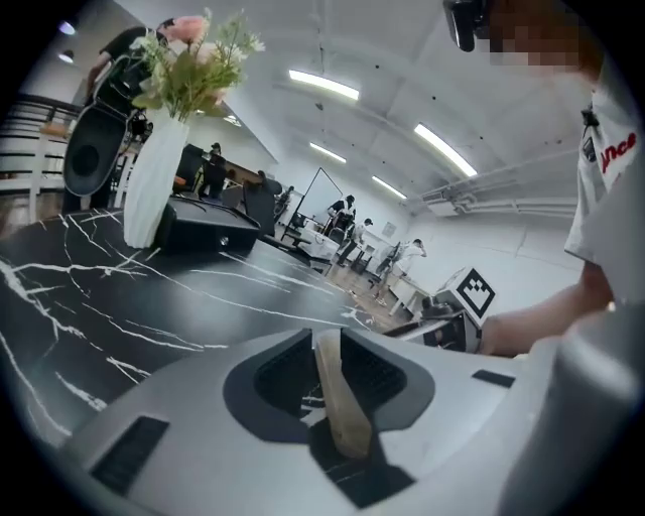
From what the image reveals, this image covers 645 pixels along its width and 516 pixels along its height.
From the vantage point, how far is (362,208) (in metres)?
5.139

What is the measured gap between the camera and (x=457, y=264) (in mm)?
2904

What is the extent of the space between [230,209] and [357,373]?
0.512 meters

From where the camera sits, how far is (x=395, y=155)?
3.333 metres

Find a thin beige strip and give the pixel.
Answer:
(341,398)

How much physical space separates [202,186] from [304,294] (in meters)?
2.875

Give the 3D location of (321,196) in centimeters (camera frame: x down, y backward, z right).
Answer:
(-119.3, -287.5, -6.6)

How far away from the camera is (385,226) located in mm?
5229

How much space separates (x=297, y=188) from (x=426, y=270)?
15.519ft

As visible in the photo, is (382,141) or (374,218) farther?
(374,218)

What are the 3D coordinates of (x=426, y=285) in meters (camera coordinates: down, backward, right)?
(0.758, -3.471, 2.618)

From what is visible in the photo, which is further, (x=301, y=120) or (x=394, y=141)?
(x=301, y=120)

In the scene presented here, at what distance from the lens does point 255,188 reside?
3.800 feet

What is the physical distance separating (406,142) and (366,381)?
410.7 cm

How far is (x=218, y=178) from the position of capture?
2022 millimetres

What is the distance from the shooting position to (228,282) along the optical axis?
0.242m

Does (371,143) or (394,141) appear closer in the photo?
(394,141)

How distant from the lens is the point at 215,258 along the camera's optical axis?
280 millimetres
